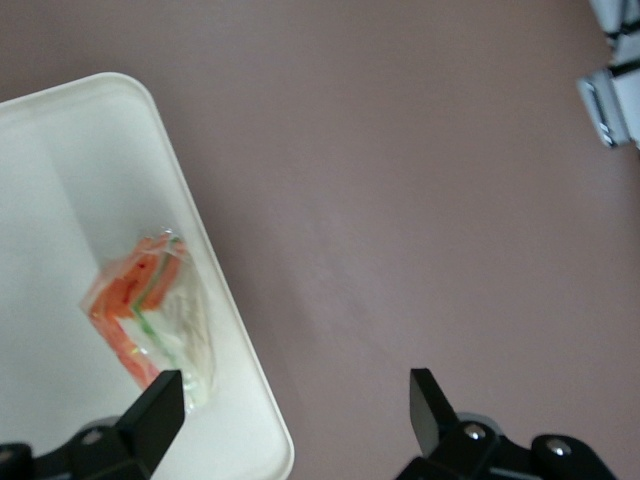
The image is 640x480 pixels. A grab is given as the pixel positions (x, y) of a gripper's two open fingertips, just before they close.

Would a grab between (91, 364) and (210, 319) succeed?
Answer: Yes

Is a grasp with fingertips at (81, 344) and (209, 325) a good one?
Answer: Yes

